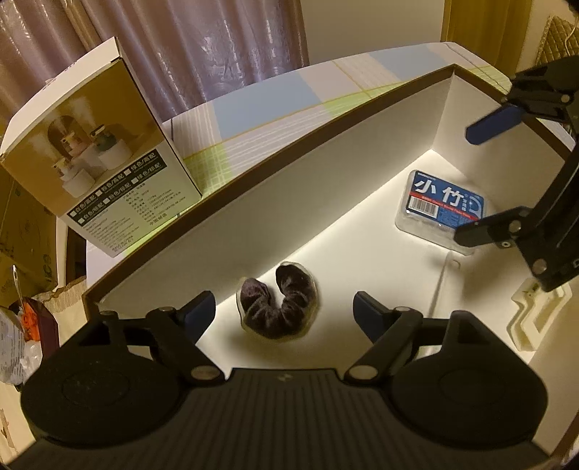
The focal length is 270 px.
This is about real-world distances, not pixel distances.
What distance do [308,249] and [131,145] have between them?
178 millimetres

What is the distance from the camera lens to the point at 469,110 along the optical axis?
19.5cm

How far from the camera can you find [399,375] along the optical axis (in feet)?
0.182

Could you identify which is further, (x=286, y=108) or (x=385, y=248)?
(x=286, y=108)

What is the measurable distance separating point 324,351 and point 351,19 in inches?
37.76

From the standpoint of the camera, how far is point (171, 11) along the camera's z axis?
782mm

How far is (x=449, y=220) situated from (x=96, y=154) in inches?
11.79

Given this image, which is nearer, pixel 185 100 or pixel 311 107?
pixel 311 107

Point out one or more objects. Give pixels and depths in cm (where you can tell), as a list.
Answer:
- container (326, 203): 20.9 cm
- scrunchie (280, 304)

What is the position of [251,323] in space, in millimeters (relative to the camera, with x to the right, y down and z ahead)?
(-22, 64, 177)

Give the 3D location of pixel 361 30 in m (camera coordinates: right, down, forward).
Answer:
(0.253, -0.651, 0.677)

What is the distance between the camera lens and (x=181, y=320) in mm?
100

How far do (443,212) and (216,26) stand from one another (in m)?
1.217

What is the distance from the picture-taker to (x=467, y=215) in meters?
0.197

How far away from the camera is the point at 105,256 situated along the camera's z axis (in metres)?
0.270

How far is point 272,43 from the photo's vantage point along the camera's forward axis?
107.9 centimetres

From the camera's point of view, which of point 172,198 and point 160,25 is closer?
point 172,198

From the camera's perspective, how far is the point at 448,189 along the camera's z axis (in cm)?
21.2
